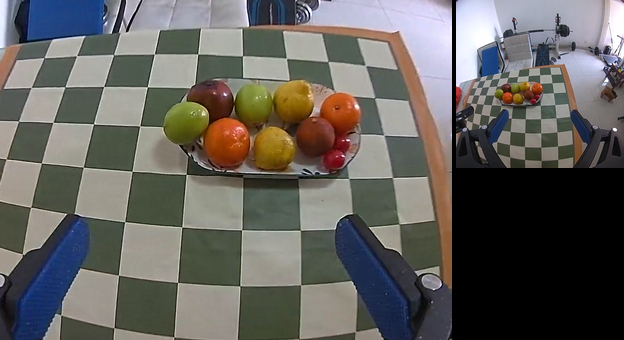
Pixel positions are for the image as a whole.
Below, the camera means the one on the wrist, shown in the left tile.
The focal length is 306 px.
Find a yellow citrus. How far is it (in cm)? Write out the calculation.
Position in the image: (291, 101)
Opposite edges: (290, 81), (297, 123)
Span in the image = sqrt((297 - 290)**2 + (123 - 81)**2) = 43 px
True span ~ 6.0 cm
Depth = focal length * true span / span in the image = 306 * 6.0 / 43 = 42.7 cm
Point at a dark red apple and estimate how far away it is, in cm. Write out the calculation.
Position in the image: (211, 98)
Opposite edges: (198, 82), (230, 114)
Span in the image = sqrt((230 - 198)**2 + (114 - 82)**2) = 45 px
True span ~ 6.2 cm
Depth = focal length * true span / span in the image = 306 * 6.2 / 45 = 42.2 cm
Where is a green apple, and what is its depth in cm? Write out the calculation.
Position in the image: (252, 102)
Opposite edges: (253, 82), (253, 127)
Span in the image = 127 - 82 = 45 px
True span ~ 6.3 cm
Depth = focal length * true span / span in the image = 306 * 6.3 / 45 = 42.8 cm
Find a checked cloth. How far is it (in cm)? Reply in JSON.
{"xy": [128, 247], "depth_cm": 37.1}
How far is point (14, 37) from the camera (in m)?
0.98
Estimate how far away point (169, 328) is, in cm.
31.9
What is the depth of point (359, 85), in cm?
49.5
